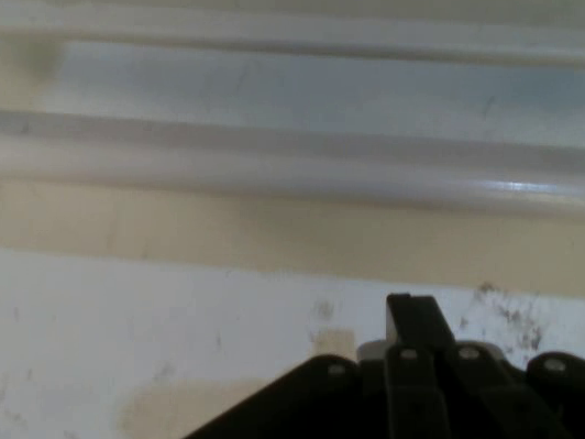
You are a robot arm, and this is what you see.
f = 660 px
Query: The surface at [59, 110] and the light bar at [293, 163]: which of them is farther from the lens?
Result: The surface at [59, 110].
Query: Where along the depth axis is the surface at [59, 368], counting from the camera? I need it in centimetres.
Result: Approximately 29.4 centimetres.
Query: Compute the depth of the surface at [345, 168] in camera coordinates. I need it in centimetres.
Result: Approximately 19.2 centimetres.
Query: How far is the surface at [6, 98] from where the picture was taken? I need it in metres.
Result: Approximately 0.324 metres.
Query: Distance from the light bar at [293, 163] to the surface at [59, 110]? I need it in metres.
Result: Approximately 0.174 metres.
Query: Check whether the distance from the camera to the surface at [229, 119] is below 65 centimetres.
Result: Yes.
